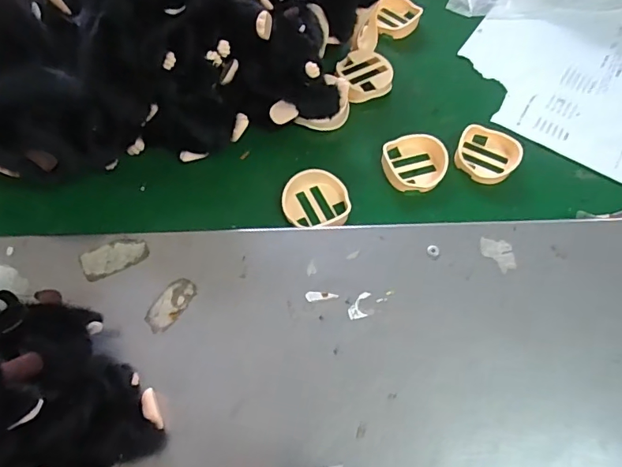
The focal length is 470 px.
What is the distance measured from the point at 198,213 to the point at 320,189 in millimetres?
117

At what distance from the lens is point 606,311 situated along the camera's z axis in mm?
347

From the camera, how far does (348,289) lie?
35.6 centimetres

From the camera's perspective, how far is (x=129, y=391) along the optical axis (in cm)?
30.1

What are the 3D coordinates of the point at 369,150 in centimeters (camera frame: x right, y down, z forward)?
(5.5, -7.9, 44.9)

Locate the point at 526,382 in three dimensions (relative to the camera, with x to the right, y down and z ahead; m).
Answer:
(0.147, 0.102, 0.323)

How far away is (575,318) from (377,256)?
0.149m

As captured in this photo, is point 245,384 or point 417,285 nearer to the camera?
point 245,384

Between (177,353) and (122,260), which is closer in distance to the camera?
(177,353)

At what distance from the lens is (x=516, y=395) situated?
319mm

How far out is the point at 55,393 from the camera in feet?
0.889

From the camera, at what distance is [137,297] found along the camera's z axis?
35.0 centimetres

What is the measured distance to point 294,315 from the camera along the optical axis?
0.345 m

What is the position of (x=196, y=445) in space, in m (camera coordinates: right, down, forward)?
(-0.074, 0.137, 0.305)

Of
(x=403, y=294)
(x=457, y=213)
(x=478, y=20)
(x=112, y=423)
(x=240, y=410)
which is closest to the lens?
(x=112, y=423)

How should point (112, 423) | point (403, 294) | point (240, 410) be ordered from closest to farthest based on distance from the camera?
1. point (112, 423)
2. point (240, 410)
3. point (403, 294)

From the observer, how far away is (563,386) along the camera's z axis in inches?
12.67

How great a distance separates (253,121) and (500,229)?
0.763 ft

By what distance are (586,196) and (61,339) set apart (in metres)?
0.433

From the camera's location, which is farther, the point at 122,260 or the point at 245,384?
the point at 122,260

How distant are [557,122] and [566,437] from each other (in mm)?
301

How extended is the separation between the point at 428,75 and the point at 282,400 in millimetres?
354

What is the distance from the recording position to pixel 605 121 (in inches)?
18.49
